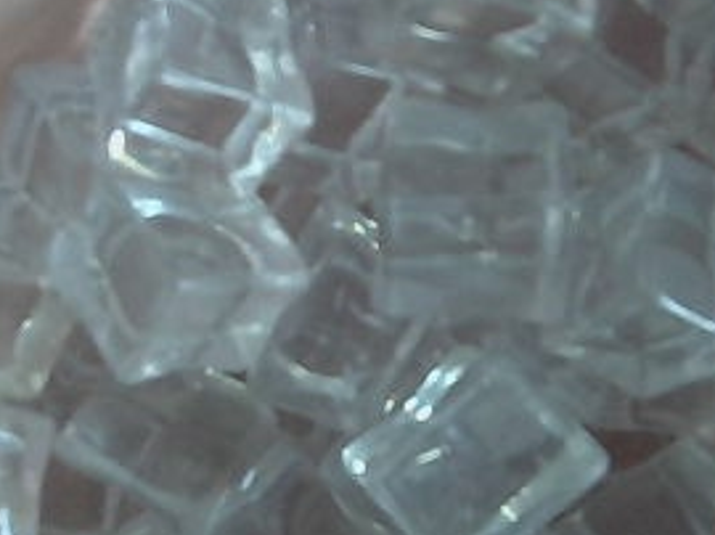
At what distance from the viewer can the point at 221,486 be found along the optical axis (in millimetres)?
173

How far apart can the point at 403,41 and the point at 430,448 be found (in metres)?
0.06

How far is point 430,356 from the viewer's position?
170 mm

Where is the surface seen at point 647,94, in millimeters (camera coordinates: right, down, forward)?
(39, -23, 165)

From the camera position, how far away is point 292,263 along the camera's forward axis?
6.63 inches

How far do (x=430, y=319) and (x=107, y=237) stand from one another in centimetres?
4.5

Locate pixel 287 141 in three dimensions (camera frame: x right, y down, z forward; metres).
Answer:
(-0.010, -0.017, 0.167)

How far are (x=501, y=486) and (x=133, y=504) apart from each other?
0.173ft

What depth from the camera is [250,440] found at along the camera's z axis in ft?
0.57

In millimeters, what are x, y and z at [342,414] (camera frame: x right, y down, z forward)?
(-2, 21, 172)

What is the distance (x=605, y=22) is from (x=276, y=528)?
8.3 cm

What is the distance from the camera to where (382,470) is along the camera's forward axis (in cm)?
16.6

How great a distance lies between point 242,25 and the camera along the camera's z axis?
0.532ft

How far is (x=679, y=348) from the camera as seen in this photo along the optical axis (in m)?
0.16

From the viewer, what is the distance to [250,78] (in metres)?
0.16

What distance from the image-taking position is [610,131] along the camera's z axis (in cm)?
16.6
